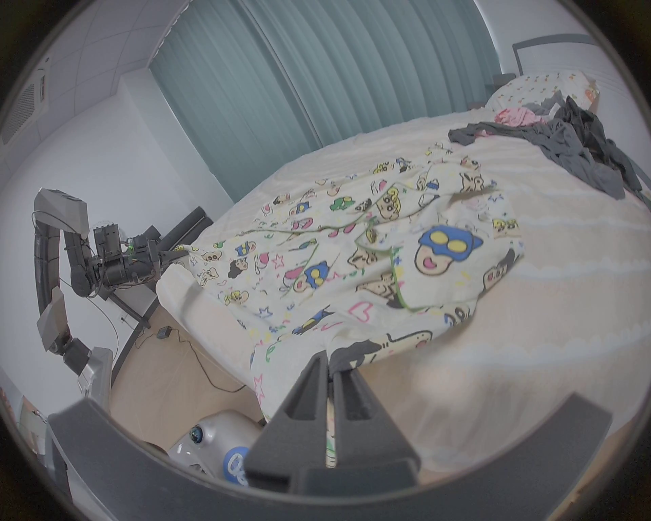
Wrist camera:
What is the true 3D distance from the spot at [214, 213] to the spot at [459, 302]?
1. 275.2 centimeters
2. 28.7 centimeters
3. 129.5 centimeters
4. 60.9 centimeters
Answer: 1. 275.2 centimeters
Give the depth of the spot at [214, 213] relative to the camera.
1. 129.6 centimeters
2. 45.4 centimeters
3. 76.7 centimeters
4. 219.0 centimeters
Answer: 4. 219.0 centimeters
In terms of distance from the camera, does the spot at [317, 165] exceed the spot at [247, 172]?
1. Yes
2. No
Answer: 2. No
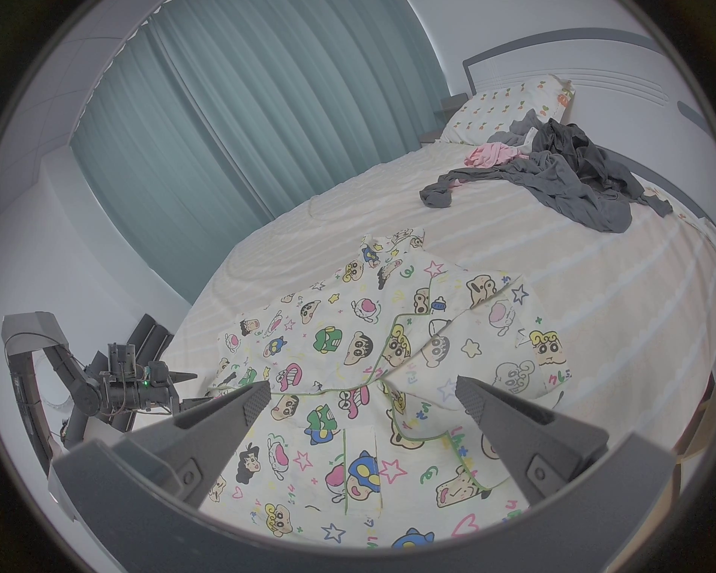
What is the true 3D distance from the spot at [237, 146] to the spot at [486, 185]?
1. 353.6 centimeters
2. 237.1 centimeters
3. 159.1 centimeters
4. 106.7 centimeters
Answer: 3. 159.1 centimeters
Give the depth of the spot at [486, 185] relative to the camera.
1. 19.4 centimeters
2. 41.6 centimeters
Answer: 2. 41.6 centimeters
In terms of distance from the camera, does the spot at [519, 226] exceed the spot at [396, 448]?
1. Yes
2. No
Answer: 1. Yes
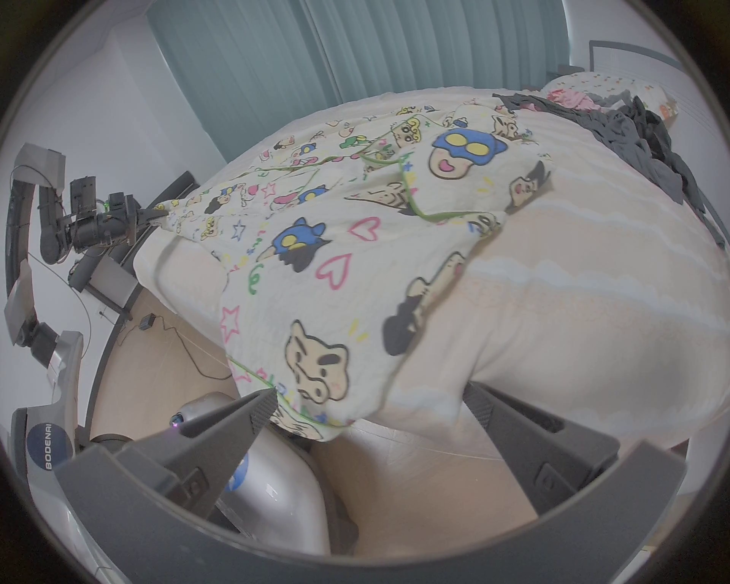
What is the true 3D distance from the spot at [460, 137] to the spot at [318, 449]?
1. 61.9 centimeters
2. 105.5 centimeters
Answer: 1. 61.9 centimeters
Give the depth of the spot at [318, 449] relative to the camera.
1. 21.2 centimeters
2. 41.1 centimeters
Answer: 2. 41.1 centimeters
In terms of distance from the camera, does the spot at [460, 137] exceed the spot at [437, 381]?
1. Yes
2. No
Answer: 1. Yes
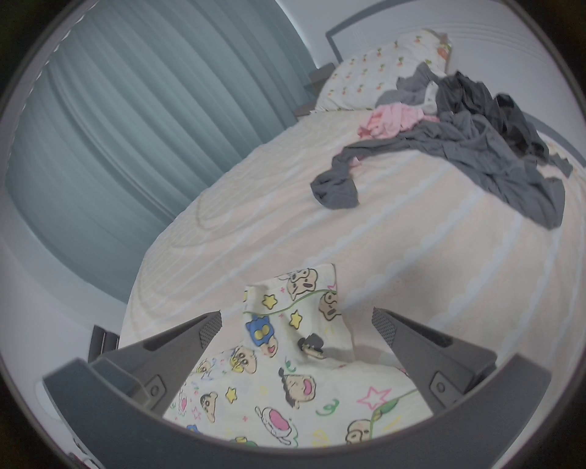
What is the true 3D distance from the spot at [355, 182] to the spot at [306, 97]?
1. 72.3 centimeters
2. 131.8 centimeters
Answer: 2. 131.8 centimeters
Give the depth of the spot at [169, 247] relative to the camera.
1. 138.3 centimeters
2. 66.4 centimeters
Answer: 2. 66.4 centimeters
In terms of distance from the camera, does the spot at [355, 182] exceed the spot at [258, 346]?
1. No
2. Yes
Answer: 2. Yes
